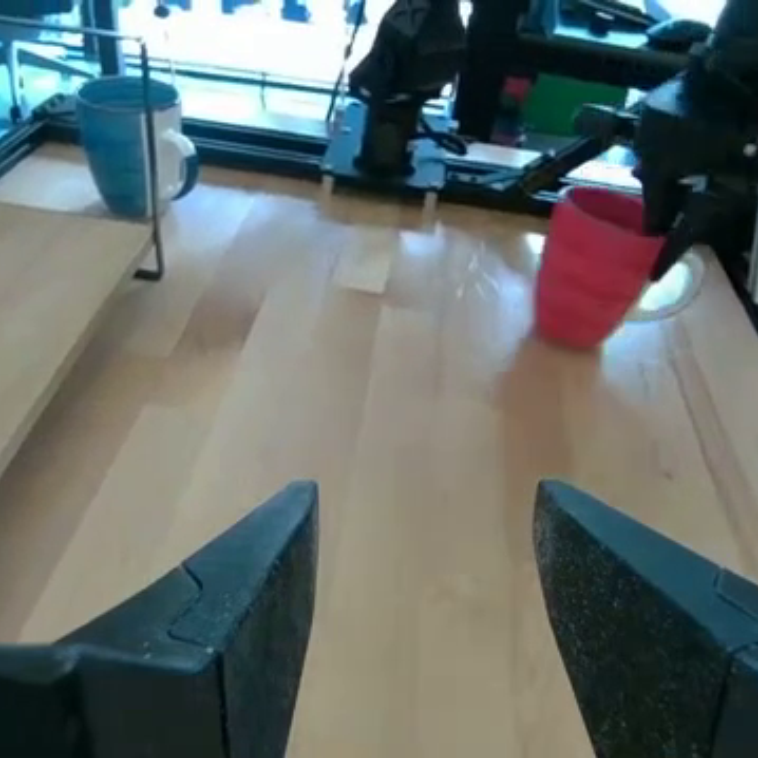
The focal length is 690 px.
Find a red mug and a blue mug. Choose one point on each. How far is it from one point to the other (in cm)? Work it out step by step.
Red mug: pixel (600, 254), depth: about 48.1 cm
Blue mug: pixel (112, 106), depth: about 59.3 cm
Offset in the image plane: about 41.4 cm
Depth offset = 59.3 - 48.1 = 11.2 cm
Straight-line distance = sqrt(offset in the image plane^2 + depth offset^2) = sqrt(41.4^2 + 11.2^2) = 42.9 cm
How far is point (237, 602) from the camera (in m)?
0.066
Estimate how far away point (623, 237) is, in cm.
46.6
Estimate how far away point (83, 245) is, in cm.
49.9
